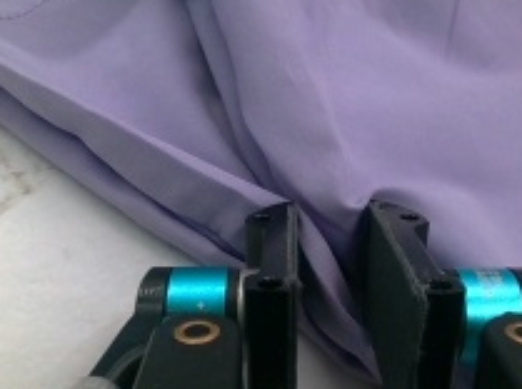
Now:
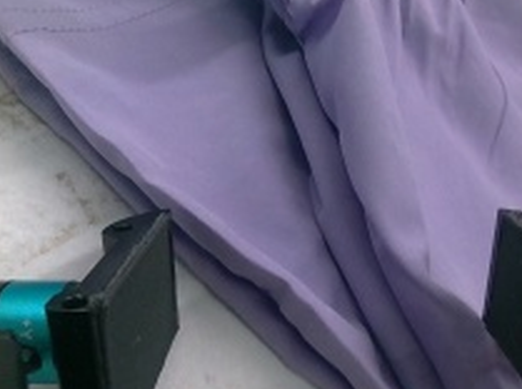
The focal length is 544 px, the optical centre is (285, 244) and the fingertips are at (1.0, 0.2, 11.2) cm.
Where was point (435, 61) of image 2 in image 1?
out of view
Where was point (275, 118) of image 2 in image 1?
[196, 58]
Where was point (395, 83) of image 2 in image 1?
[310, 3]
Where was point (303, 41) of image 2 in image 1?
out of view
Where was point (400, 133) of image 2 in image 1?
[303, 60]
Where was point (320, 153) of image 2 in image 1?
[230, 89]
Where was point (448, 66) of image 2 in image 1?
out of view
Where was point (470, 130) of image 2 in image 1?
[424, 35]
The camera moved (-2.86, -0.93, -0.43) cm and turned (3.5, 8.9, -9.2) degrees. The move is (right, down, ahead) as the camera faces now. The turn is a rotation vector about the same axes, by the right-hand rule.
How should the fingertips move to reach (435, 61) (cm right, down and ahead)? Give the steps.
Match in image 1: out of view, so can't triangulate
Depth by eye: about 15.7 cm
Right of the camera = (x - centre x) * depth / focal length = (435 - 285) * 15.7 / 544 = 4.3 cm
Down from the camera = (y - centre y) * depth / focal length = (61 - 244) * 15.7 / 544 = -5.3 cm
From the fingertips = (right, down, depth) - fingertips = (4.3, -5.3, 15.7) - (1.0, 0.2, 11.2) = (3.3, -5.5, 4.5) cm
Between the fingers? no
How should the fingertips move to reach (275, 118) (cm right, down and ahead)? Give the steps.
Match in image 1: (196, 58)
Lens distortion: small
Corrected for the turn = (196, 58) rotated by (-3.5, -8.9, 9.2) degrees = (139, 70)
Parallax in x = 139 - 275 = -136 px
Pixels from centre = 139 - 285 = -146 px
Depth = (focal length * move right - pixels from centre * move ahead) / parallax = (544 * (-2.86) - (-146) * (-0.43)) / (-136) = (-1555.84 - 62.78) / (-136) = -1618.62 / (-136) = 11.9 cm
Right of the camera = (x - centre x) * depth / focal length = (275 - 285) * 11.9 / 544 = -0.2 cm
Down from the camera = (y - centre y) * depth / focal length = (118 - 244) * 11.9 / 544 = -2.8 cm
From the fingertips = (right, down, depth) - fingertips = (-0.2, -2.8, 11.9) - (1.0, 0.2, 11.2) = (-1.2, -3.0, 0.7) cm
Between the fingers? no
